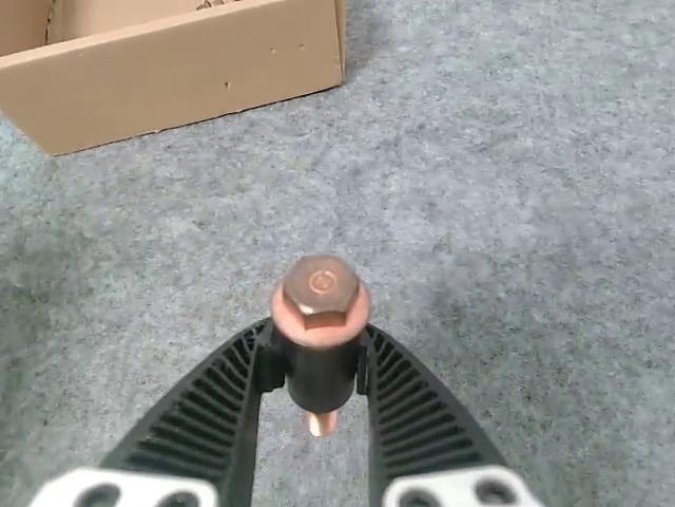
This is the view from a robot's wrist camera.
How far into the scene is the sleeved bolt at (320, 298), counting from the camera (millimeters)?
110 millimeters
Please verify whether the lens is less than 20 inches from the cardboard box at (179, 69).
yes
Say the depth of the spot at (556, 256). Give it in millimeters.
241 millimeters
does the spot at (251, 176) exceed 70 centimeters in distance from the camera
no
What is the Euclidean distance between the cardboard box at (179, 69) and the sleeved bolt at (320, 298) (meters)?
0.196 meters
